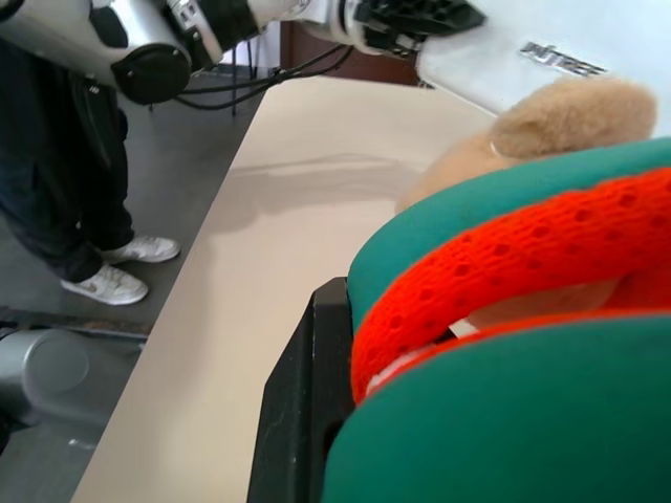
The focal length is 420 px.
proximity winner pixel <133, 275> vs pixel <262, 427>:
pixel <262, 427>
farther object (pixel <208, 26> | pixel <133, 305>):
pixel <133, 305>
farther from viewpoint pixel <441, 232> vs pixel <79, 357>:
pixel <79, 357>
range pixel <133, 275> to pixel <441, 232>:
122.2 centimetres
